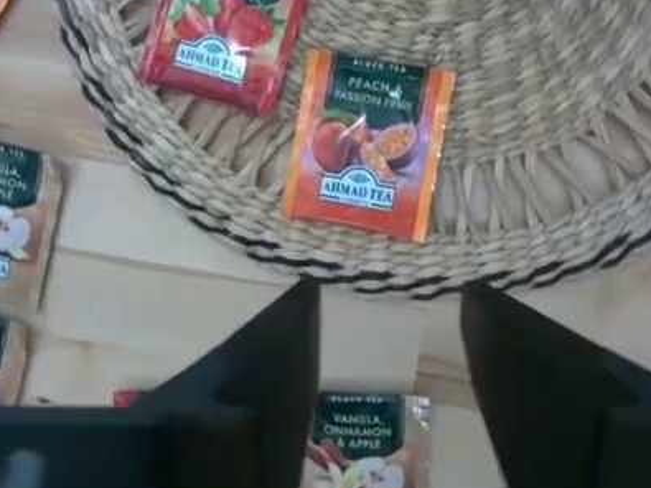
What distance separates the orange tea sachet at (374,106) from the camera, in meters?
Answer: about 0.236 m
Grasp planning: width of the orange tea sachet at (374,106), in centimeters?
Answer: about 6.4 cm
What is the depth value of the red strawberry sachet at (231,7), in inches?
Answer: about 9.3 in
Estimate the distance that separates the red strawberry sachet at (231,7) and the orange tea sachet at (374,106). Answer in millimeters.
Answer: about 77 mm
